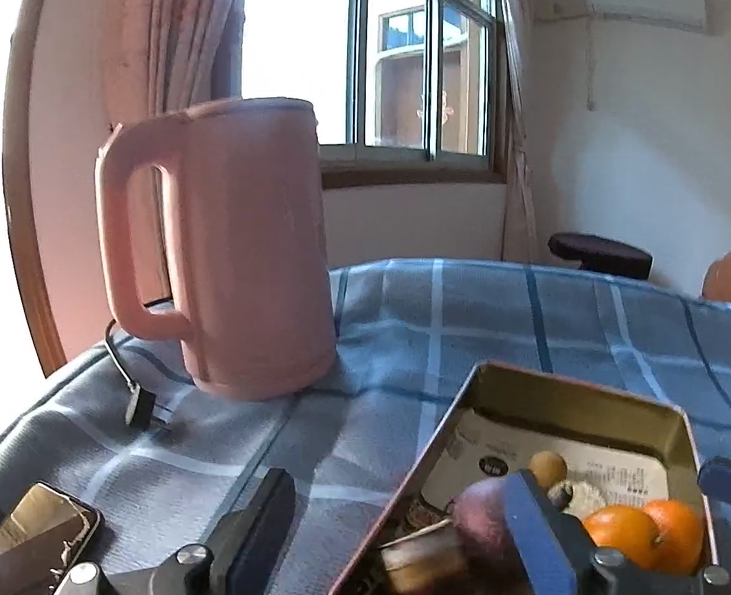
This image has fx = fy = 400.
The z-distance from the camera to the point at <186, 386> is 0.315 meters.
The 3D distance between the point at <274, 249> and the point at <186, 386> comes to 0.143 meters.
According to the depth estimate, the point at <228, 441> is 0.244 meters from the camera.
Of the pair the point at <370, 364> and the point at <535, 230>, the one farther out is the point at <535, 230>.
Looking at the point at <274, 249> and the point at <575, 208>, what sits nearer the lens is the point at <274, 249>.
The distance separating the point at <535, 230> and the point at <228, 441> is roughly 2.482 meters.
